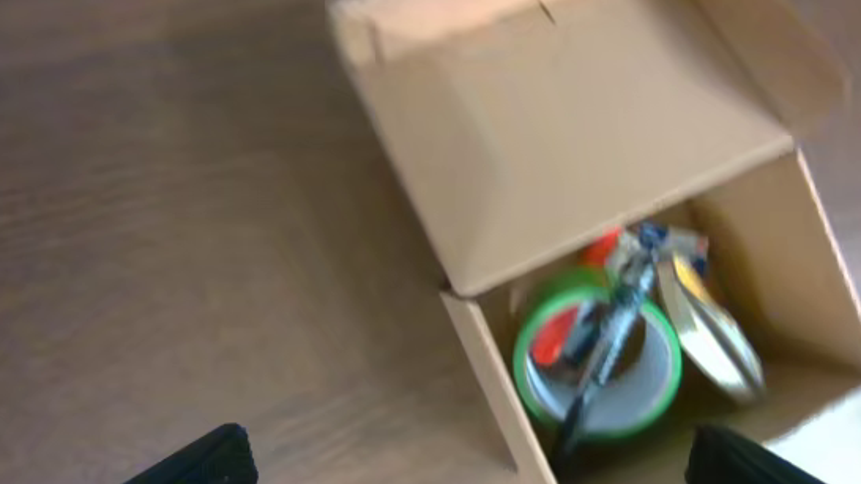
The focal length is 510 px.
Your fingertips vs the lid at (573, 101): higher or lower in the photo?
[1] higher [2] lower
2
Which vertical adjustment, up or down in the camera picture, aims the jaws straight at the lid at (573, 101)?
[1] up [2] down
1
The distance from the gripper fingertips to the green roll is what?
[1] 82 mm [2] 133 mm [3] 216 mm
3
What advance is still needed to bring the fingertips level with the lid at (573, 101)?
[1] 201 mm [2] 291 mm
1
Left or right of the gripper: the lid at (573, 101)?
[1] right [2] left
1
